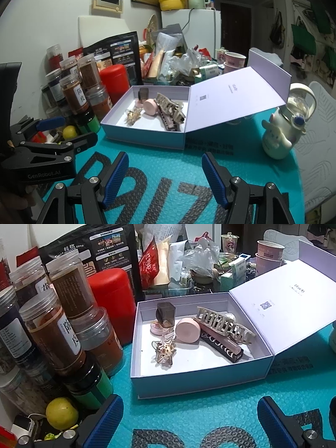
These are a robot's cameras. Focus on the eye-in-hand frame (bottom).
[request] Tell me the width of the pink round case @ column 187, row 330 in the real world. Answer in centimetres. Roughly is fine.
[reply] 5 centimetres
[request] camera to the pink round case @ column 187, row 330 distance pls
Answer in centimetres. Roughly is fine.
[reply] 35 centimetres
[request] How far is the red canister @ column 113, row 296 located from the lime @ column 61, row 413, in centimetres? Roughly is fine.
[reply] 22 centimetres
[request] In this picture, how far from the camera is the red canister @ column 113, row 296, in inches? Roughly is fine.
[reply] 12 inches
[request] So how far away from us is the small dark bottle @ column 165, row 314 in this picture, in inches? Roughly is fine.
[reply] 15 inches
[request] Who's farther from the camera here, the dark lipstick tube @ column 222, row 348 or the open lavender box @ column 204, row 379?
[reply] the dark lipstick tube
